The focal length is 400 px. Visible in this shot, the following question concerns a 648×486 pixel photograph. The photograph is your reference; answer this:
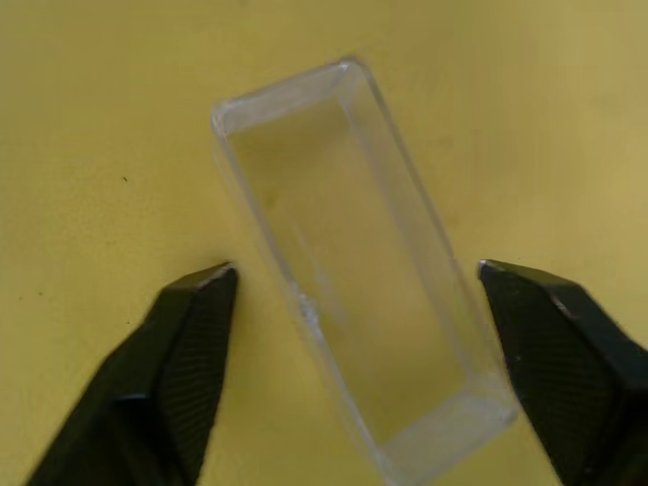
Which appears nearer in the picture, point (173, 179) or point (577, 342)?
point (577, 342)

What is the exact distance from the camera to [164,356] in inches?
2.41

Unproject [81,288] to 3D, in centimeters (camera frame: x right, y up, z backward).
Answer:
(-5.8, -1.2, -9.5)

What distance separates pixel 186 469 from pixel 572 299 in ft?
0.242

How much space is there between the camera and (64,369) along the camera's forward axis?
0.305 feet

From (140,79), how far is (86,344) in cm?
6.7

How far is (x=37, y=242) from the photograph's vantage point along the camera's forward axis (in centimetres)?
9.4

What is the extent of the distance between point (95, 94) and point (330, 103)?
0.199 feet

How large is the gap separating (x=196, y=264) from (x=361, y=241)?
4.5cm

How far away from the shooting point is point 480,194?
128mm

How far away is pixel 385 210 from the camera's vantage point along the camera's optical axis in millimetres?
117

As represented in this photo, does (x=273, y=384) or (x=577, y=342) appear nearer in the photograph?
(x=577, y=342)

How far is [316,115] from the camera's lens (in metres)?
0.111

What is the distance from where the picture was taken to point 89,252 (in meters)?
0.096

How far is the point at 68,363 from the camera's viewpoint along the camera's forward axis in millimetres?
93

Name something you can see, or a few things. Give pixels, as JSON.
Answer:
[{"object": "clear cover", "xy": [354, 273]}]

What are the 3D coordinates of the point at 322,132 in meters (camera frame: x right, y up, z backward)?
(0.000, 0.030, -0.112)
